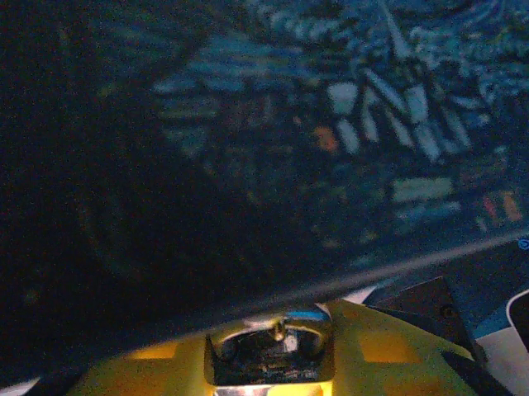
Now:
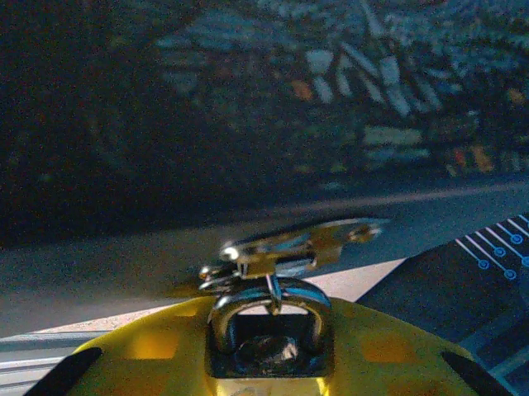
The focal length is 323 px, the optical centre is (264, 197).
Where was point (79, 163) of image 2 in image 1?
moved
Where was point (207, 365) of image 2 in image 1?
on the gripper
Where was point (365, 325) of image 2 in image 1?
on the gripper
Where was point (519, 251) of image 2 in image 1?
out of view
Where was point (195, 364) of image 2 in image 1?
on the gripper
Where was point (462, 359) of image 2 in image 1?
on the gripper
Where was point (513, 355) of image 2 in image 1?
out of view
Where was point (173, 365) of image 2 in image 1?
on the gripper
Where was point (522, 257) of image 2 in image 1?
out of view
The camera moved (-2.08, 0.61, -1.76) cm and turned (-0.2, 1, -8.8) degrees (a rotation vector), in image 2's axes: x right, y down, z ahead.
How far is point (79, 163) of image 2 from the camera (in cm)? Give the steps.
Same point in image 1: it moved, so can't triangulate
Estimated depth ≈ 4.4 cm
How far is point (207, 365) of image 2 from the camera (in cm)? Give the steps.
Same point in image 1: it moves with the camera, so can't triangulate
Estimated depth ≈ 7.4 cm
